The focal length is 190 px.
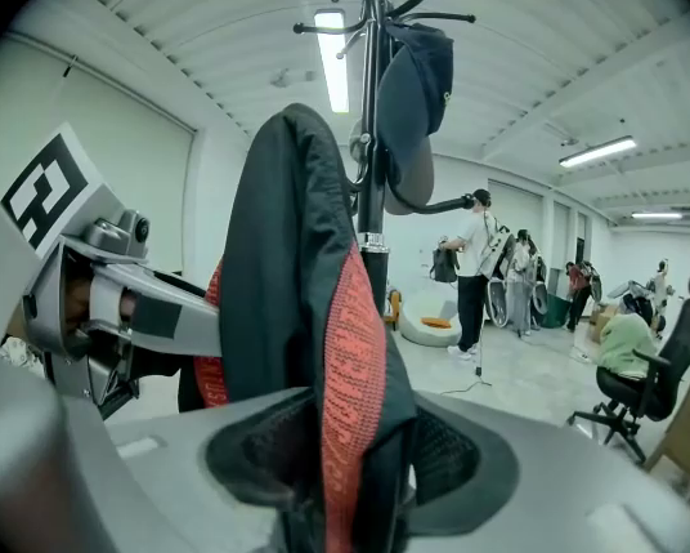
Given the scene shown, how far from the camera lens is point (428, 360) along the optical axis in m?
1.719

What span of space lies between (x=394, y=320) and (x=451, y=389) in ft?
4.226

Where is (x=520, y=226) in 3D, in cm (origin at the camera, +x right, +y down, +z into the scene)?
(318.2, -100.0, 273.8)

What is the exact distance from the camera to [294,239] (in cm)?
11.3

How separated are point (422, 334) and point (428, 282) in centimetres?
92.2

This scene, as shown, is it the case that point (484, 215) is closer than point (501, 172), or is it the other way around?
point (484, 215)

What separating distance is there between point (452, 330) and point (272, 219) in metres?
2.384

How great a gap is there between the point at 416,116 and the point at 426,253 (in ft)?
9.184

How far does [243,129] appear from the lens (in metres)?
2.539

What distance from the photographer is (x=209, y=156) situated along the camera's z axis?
6.862ft

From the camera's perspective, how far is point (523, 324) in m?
2.119

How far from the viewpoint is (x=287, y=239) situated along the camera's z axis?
0.372 feet

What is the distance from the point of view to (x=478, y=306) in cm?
162.4

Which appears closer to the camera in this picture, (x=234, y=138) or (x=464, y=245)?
(x=464, y=245)

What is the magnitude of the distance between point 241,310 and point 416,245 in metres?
2.910

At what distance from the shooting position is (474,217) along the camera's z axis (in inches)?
63.22

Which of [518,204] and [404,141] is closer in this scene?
[404,141]

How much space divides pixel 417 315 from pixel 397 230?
128.5cm

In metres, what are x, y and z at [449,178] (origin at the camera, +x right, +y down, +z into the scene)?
(1.632, -1.593, 2.694)

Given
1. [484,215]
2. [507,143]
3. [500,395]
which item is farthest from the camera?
[507,143]

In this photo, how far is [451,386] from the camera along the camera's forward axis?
4.203 feet

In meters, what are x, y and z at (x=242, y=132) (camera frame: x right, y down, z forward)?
(-1.662, -2.333, 2.606)

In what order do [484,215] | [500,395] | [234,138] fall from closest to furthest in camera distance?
[500,395]
[484,215]
[234,138]
